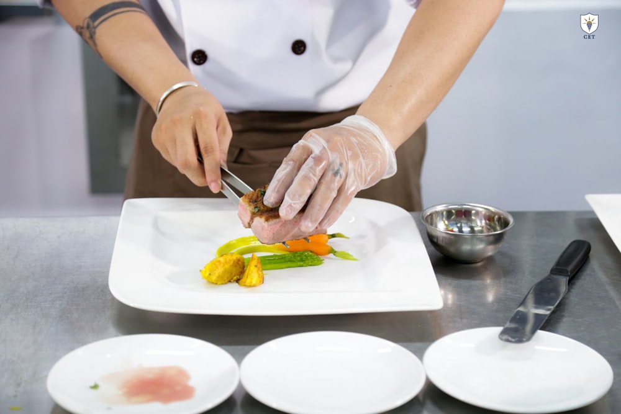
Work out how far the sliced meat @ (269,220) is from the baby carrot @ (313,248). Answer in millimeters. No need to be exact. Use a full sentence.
Measured in 3D, the distance from the sliced meat @ (269,220) to the baby carrot @ (313,248) is 73 mm.
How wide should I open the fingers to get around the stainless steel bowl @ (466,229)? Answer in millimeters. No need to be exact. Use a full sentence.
The stainless steel bowl @ (466,229) is roughly 81 mm across.
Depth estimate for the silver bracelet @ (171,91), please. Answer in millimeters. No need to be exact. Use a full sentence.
The silver bracelet @ (171,91) has a depth from the camera of 1187 mm.
